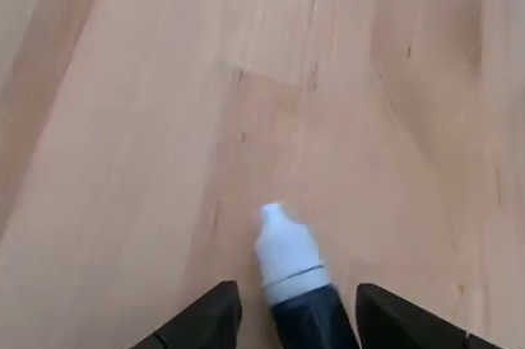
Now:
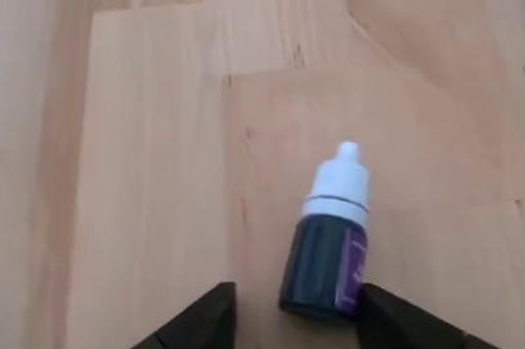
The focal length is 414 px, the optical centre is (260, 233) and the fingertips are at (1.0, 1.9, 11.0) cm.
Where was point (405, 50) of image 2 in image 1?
[408, 113]
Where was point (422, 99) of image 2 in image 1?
[407, 164]
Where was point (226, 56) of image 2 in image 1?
[244, 50]
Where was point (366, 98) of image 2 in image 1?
[360, 145]
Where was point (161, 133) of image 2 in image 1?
[151, 100]
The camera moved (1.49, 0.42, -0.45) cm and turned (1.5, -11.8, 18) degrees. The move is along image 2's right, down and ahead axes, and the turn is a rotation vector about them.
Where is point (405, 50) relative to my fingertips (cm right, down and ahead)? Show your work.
Same point in image 1: (408, 113)
Lens distortion: small
With the camera's turn undone = (408, 113) rotated by (-1.5, 11.8, -18) degrees = (461, 57)
Disparity in x = 461 − 405 = 56 px
Pixels from centre = 461 − 260 = 201 px
Depth = (focal length × move right − pixels from centre × move ahead) / disparity = (414 × 1.49 − 201 × (-0.45)) / 56 = (616.86 − (-90.45)) / 56 = 707.31 / 56 = 12.6 cm
Right of the camera = (x − centre x) × depth / focal length = (405 − 260) × 12.6 / 414 = 4.4 cm
Down from the camera = (y − centre y) × depth / focal length = (50 − 233) × 12.6 / 414 = -5.6 cm
Offset = (right, down, depth) − fingertips = (4.4, -5.6, 12.6) − (1.0, 1.9, 11.0) = (3.4, -7.5, 1.6) cm
Between the fingers? no
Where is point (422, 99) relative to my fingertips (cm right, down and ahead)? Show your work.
Same point in image 1: (407, 164)
Lens distortion: small
With the camera's turn undone = (407, 164) rotated by (-1.5, 11.8, -18) degrees = (479, 109)
Disparity in x = 479 − 422 = 57 px
Pixels from centre = 479 − 260 = 219 px
Depth = (focal length × move right − pixels from centre × move ahead) / disparity = (414 × 1.49 − 219 × (-0.45)) / 57 = (616.86 − (-98.55)) / 57 = 715.41 / 57 = 12.6 cm
Right of the camera = (x − centre x) × depth / focal length = (422 − 260) × 12.6 / 414 = 4.9 cm
Down from the camera = (y − centre y) × depth / focal length = (99 − 233) × 12.6 / 414 = -4.1 cm
Offset = (right, down, depth) − fingertips = (4.9, -4.1, 12.6) − (1.0, 1.9, 11.0) = (3.9, -6.0, 1.6) cm
Between the fingers? no
